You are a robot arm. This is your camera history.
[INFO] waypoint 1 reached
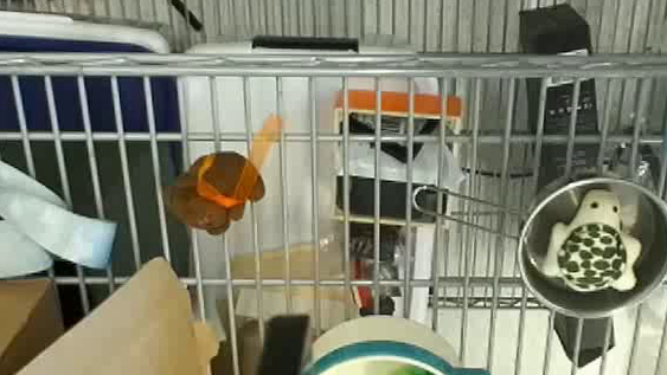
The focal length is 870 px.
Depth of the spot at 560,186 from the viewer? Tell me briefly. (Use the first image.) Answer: 21.4 inches, roughly.
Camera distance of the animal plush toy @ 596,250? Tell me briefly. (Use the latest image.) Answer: Around 22.0 inches.
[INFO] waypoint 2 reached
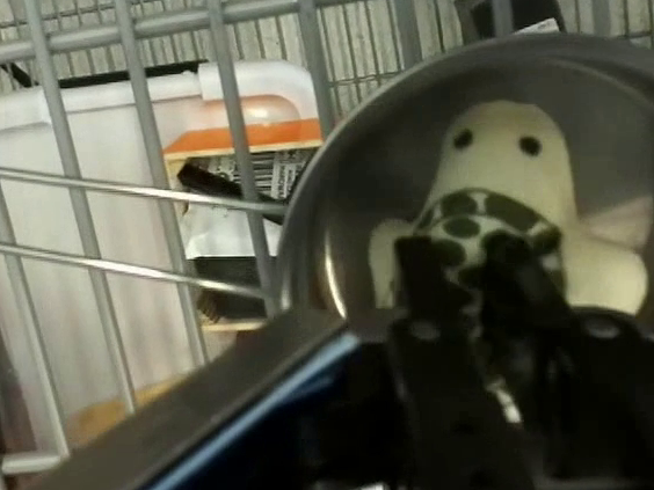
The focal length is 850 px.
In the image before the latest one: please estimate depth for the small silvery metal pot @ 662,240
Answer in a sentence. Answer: Its depth is about 21.6 inches.
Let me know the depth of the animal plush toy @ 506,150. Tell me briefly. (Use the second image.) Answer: Looks like 6.9 inches.
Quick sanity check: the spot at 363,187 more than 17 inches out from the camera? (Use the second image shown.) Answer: No
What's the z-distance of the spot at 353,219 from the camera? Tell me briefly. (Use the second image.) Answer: 7.4 inches, roughly.
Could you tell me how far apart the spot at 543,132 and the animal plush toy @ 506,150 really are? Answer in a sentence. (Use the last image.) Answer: The distance is about 0.4 inches.
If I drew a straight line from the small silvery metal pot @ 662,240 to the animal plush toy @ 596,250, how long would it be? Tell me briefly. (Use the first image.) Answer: Approximately 1.7 inches.
